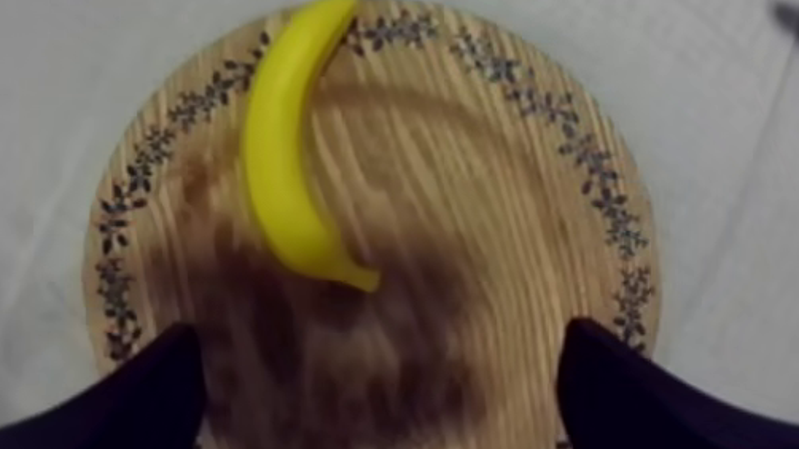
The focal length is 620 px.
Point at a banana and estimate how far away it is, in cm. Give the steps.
Pixel: (288, 145)
Endpoints: (293, 13), (315, 277)
Span in the image = sqrt((315 - 293)**2 + (277 - 13)**2) = 265 px
Physical span ~ 14.1 cm
Depth = focal length * physical span / span in the image = 620 * 14.1 / 265 = 33.0 cm
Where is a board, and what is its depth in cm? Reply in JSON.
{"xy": [518, 257], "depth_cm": 32.4}
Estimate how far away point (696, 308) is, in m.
0.319
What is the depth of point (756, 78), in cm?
32.4
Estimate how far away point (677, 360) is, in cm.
31.8
